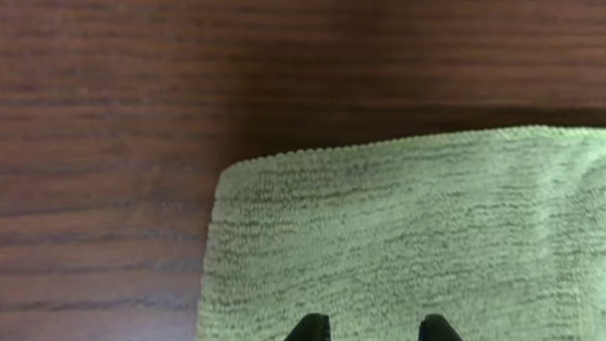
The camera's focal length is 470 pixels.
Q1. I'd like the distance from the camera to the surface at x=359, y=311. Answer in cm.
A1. Roughly 16.4 cm.

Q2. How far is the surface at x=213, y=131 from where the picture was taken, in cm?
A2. About 16.2 cm from the camera.

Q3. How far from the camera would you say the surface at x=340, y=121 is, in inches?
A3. It's about 6.5 in away.

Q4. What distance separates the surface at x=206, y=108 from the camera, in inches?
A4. Approximately 6.4 in.

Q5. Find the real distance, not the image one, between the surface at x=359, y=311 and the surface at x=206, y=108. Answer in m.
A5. Somewhere around 0.086 m.

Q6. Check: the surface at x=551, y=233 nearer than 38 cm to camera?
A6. yep

